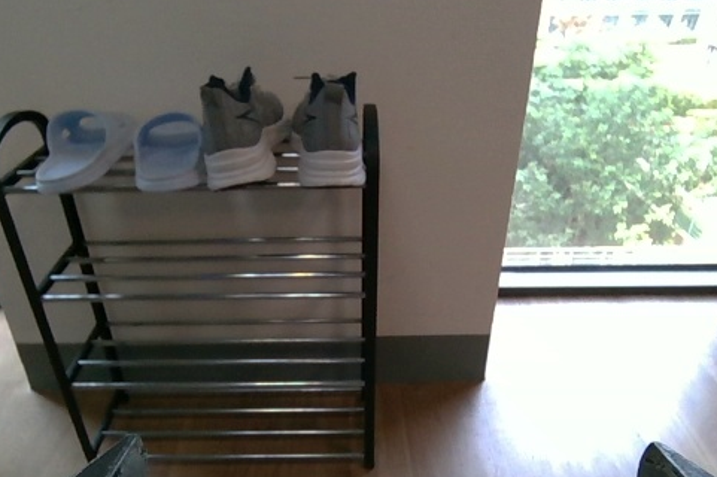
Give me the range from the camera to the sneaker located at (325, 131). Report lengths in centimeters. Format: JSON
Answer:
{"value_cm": 70.7}
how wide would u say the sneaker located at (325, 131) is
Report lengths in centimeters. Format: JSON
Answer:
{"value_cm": 8.1}
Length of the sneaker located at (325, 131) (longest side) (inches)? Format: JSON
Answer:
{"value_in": 5.1}
